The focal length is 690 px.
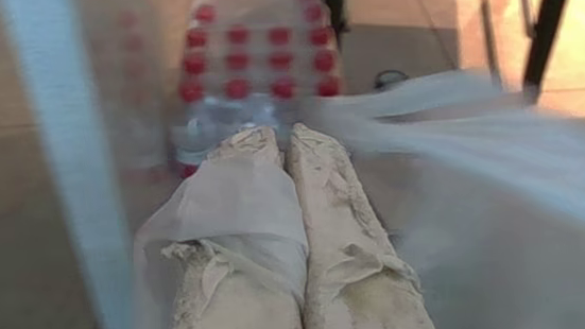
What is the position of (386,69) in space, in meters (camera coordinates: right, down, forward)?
(0.170, -0.176, 1.318)

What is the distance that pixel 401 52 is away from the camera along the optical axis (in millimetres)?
1364

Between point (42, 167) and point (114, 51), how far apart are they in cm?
62.4

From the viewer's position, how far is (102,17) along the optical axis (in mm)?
499

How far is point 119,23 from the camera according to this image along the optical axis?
58.9 cm

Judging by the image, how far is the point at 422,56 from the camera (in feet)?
4.43

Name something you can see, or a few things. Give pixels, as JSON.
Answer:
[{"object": "trash bag", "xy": [560, 248]}]

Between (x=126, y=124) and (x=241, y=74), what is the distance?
1.280ft

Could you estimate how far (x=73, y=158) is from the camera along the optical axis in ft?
1.54

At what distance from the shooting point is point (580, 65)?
1343 mm

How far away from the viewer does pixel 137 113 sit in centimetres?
64.9

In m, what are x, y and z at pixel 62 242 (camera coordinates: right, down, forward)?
(-0.340, 0.115, 0.977)

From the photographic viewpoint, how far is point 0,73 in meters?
1.29

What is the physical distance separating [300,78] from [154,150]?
0.27m
